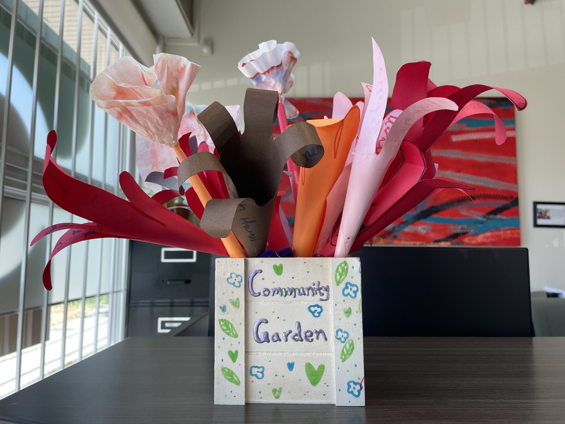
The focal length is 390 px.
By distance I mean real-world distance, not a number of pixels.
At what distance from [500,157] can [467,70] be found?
0.81 metres

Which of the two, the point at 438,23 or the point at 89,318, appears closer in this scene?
the point at 89,318

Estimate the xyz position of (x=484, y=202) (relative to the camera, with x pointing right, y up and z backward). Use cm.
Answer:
(167, 8, -325)

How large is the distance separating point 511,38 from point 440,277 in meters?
3.38

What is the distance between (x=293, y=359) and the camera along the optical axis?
40 centimetres

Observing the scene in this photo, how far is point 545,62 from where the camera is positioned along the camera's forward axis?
3398 mm

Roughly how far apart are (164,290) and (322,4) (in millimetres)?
2723

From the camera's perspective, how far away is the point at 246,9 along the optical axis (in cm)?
342

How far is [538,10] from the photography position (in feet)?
11.3

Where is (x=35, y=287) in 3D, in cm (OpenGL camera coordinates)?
(-100, -31, -159)

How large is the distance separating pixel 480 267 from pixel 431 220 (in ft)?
7.91

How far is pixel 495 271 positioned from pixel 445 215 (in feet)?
8.05

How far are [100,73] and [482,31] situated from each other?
390 cm

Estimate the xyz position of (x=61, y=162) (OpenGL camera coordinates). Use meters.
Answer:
(-1.03, 0.23, -1.82)

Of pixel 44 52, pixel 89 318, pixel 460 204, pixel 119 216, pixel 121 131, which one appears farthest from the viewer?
pixel 460 204

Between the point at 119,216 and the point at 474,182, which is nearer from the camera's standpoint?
the point at 119,216

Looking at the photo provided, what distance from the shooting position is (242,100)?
12.0 ft

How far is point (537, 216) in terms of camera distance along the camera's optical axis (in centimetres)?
327

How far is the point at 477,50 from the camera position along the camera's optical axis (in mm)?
3412

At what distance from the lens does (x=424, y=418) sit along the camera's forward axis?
1.15ft

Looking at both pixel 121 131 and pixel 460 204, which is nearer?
pixel 121 131

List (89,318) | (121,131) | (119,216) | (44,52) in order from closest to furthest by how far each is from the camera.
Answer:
(119,216) → (44,52) → (89,318) → (121,131)

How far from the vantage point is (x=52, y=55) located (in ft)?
5.70
